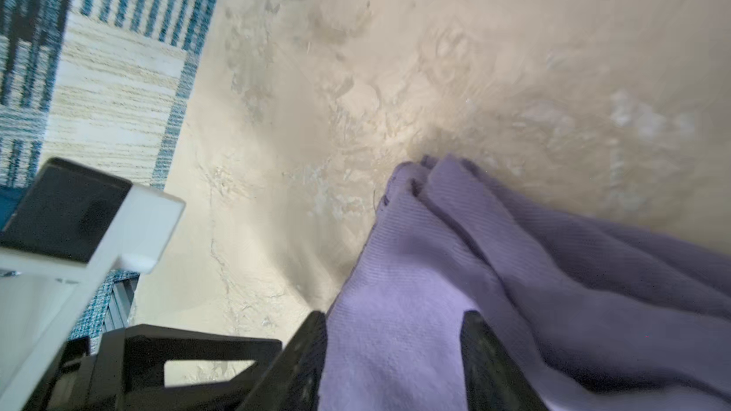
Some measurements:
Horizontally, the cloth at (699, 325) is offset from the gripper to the right.
